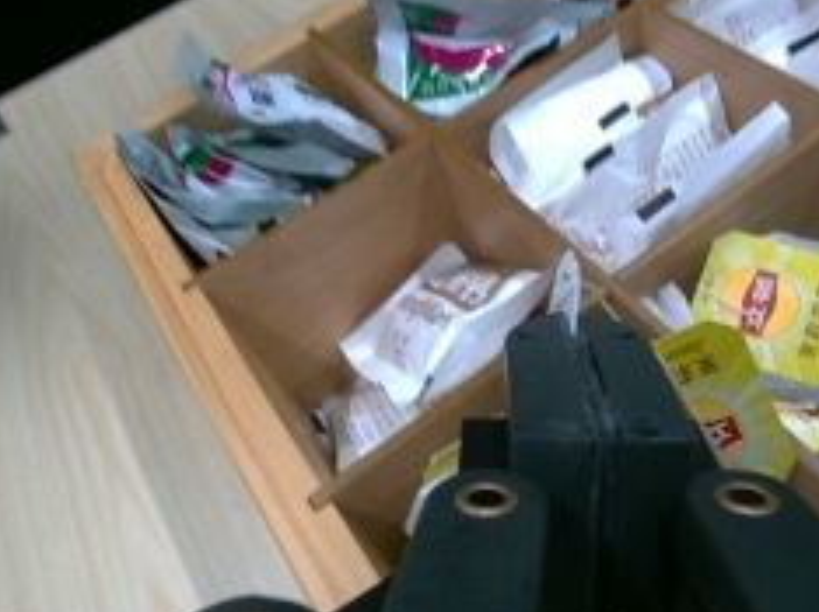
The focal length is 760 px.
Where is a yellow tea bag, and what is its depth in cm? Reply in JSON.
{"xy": [701, 351], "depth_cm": 11.5}
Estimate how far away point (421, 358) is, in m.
0.174
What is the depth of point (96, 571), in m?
0.224
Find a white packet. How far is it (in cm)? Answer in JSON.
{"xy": [428, 337], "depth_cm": 17.5}
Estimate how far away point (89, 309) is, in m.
0.289
